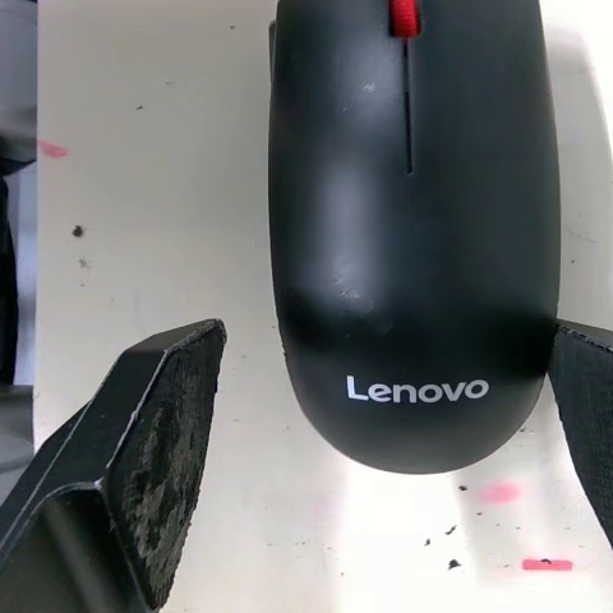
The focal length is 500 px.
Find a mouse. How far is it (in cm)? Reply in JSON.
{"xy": [415, 235], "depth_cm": 9.1}
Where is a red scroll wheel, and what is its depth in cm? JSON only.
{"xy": [404, 19], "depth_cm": 9.2}
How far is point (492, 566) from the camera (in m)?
0.118
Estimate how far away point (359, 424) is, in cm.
9.9
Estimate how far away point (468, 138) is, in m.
0.092
